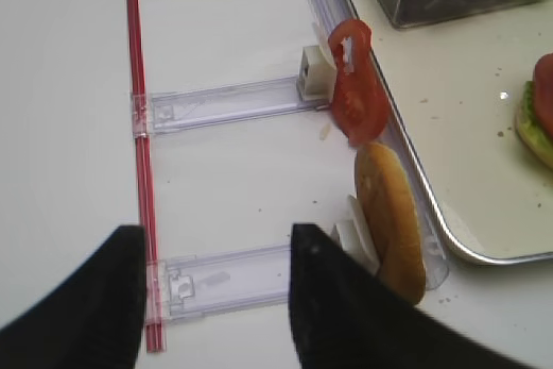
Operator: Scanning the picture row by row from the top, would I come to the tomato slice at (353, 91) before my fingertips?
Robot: Yes.
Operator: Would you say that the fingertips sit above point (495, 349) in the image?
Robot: Yes.
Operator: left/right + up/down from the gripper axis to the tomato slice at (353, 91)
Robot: Move 103 mm to the right and 34 mm down.
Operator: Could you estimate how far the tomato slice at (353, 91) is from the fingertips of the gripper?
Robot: I'd put it at 282 mm.
